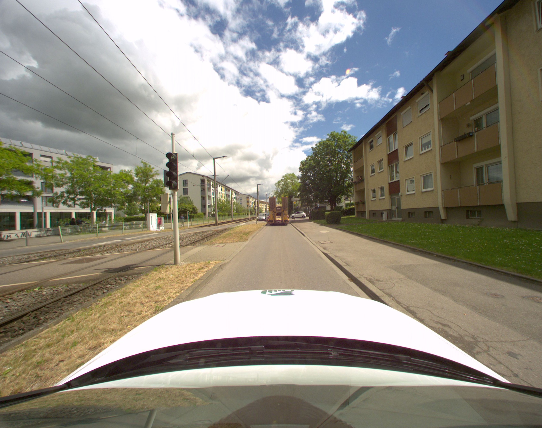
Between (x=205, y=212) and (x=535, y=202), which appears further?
(x=205, y=212)

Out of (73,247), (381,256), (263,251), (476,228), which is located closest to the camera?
(381,256)

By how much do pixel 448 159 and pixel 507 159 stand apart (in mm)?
3330

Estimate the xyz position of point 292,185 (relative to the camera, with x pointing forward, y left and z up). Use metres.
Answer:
(54.34, -4.60, 7.37)

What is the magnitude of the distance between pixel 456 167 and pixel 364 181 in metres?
12.0

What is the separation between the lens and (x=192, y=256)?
24.2ft

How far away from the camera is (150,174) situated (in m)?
27.9

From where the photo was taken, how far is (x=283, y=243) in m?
10.00

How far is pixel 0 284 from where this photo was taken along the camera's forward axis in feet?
15.7

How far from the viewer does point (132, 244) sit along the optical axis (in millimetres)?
11702

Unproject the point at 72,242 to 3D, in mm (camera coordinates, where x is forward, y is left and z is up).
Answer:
(13640, 13635, -1942)

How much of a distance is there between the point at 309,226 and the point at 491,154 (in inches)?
505

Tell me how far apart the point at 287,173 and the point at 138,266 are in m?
54.2

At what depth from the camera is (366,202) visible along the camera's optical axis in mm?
24213

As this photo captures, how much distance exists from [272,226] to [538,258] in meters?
19.4

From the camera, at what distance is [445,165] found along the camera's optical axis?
12756 mm

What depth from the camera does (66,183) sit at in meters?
18.6

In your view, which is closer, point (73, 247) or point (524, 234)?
point (524, 234)

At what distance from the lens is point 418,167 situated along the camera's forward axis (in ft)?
50.0

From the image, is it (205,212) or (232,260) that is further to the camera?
(205,212)

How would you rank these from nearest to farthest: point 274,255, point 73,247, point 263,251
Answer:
point 274,255, point 263,251, point 73,247

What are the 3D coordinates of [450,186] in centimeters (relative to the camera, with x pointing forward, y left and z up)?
(1275, -1102, 160)

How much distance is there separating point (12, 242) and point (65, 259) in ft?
42.2
